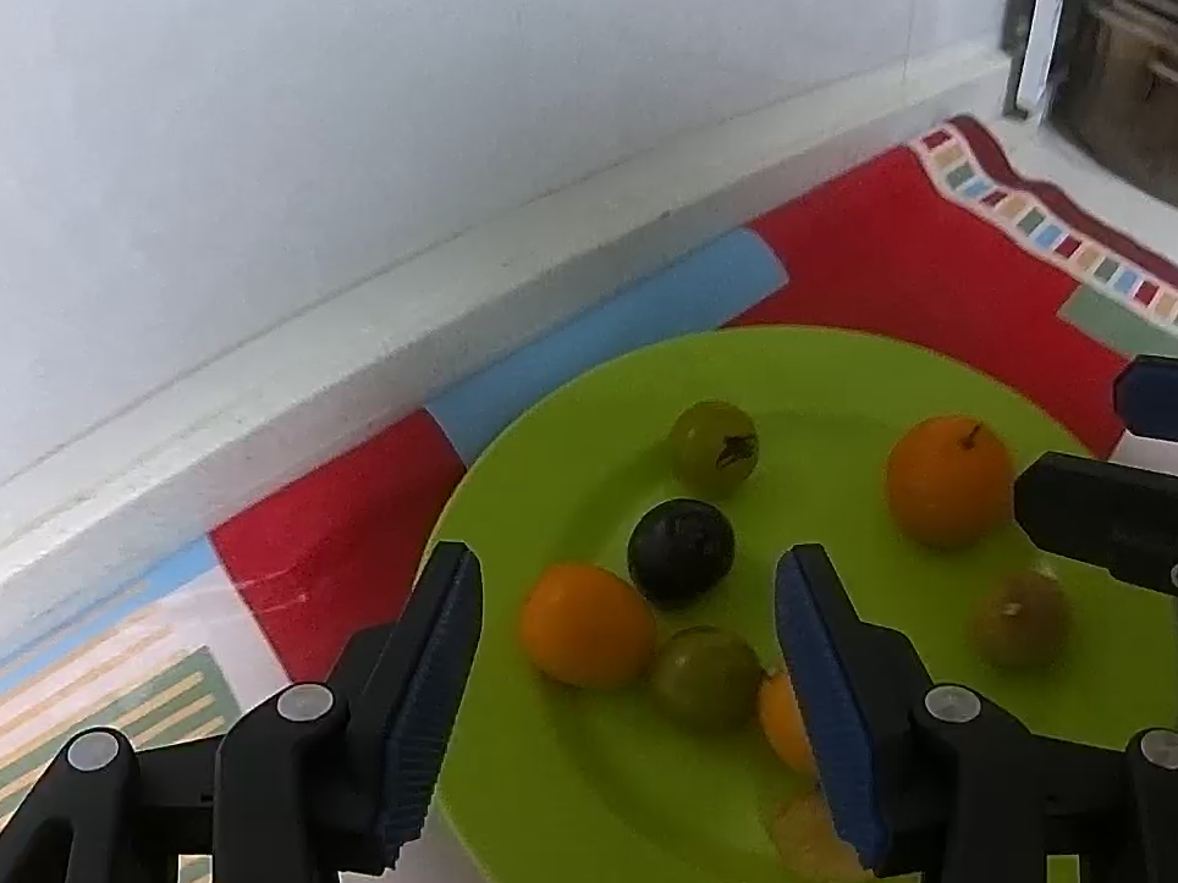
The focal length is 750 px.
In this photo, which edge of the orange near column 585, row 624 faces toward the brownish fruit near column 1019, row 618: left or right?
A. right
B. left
A.

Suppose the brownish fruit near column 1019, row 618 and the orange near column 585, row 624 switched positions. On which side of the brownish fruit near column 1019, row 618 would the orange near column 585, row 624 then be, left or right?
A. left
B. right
B.

